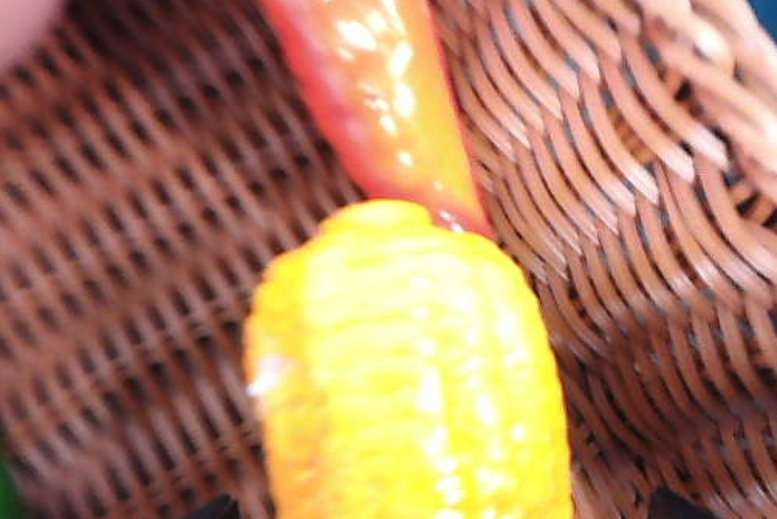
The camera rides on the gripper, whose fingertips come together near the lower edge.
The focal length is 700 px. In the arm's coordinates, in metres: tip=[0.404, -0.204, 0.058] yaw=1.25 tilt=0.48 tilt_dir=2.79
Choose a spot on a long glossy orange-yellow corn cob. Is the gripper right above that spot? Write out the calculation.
Long glossy orange-yellow corn cob: pixel (410, 482)
Going straight down, the gripper lands at: (452, 510)
Gap right in the image ≈ -0.007 m
Gap up in the image ≈ 0.007 m
Image right, in the arm's axes = (cos(yaw), sin(yaw)) = (cos(1.25), sin(1.25)) = (0.315, 0.949)
Image up, in the arm's axes = (-sin(yaw), cos(yaw)) = (-0.949, 0.315)
Move = gap right × image right + gap up × image up = -0.007 × (0.315, 0.949) + 0.007 × (-0.949, 0.315) = (-0.009, -0.004) m
Goal = tip + move = (0.404, -0.204) + (-0.009, -0.004) = (0.395, -0.208) m
Distance to move = √((-0.009)² + (-0.004)²) = 0.010 m
Lined up (within 0.02 m)? 0.010 < 0.02, so yes
